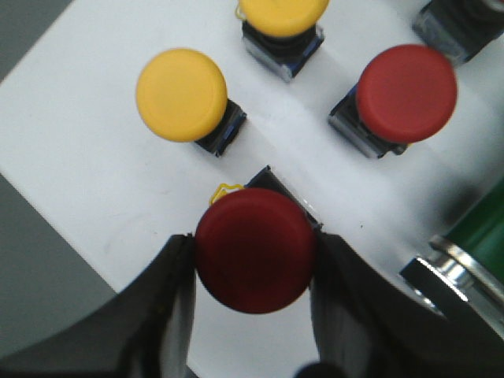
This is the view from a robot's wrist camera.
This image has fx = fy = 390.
Would you mind estimating how wide the red button seen at (406, 88) is?
1: 1.3 cm 2: 3.7 cm 3: 2.2 cm
Answer:
2
How much is the width of the yellow button seen at (181, 87)?
1: 6.0 cm 2: 3.7 cm
Answer:
2
Camera-to-yellow button seen at (181, 87) range?
1: 15.9 cm 2: 9.0 cm
Answer:
1
Tell me the distance between the camera and the red button seen at (406, 88).
1: 7.9 cm 2: 29.2 cm 3: 4.1 cm 4: 15.2 cm
Answer:
4
